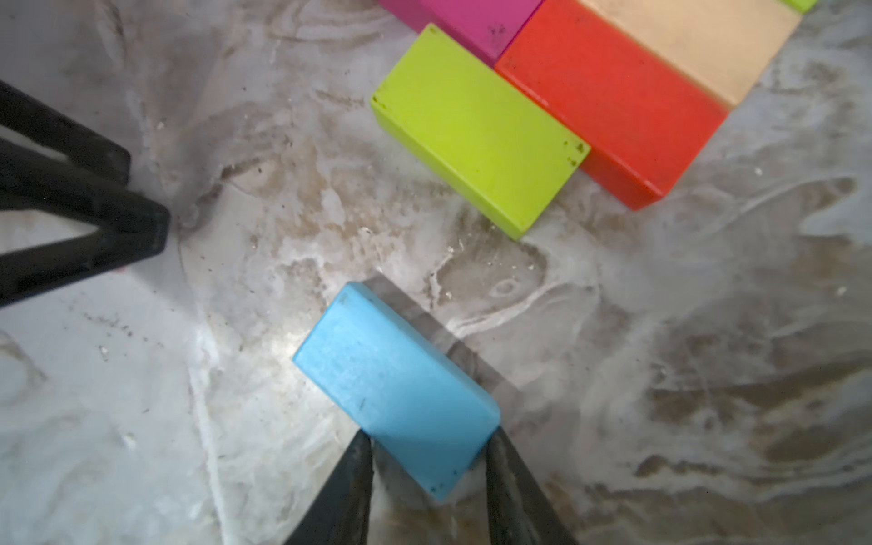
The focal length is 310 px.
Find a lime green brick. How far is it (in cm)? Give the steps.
Position in the image: (488, 141)
Endpoints: (393, 69), (554, 195)
Apparent span = √((554 − 393)² + (195 − 69)²) = 204 px
Actual span ≈ 5.9 cm
Depth = focal length × actual span ÷ apparent span = 310 × 5.9 ÷ 204 = 9.0 cm
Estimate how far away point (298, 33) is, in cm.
11.2
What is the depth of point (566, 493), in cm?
9.4
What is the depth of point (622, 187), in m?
0.091
